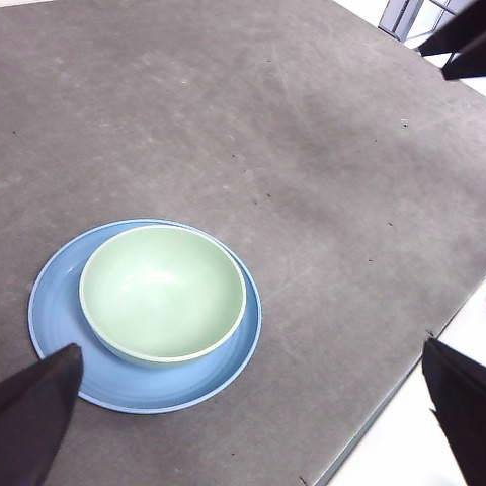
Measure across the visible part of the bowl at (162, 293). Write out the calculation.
Actual size ~ 14.5 cm
Opposite edges: (79, 295), (245, 295)
Size in the image = 245 - 79 = 166 px
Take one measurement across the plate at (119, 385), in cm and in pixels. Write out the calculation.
Actual size ~ 20.1 cm
Opposite edges: (70, 241), (222, 388)
Size in the image = sqrt((222 - 70)**2 + (388 - 241)**2) = 211 px
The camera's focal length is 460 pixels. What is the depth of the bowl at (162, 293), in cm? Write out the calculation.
Depth = focal length * actual size / size in the image = 460 * 14.5 / 166 = 40.2 cm
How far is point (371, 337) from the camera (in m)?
0.475
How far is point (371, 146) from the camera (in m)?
0.714
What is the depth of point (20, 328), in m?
0.396
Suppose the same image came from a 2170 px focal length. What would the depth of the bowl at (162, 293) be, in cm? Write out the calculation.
Depth = focal length * actual size / size in the image = 2170 * 14.5 / 166 = 189.5 cm
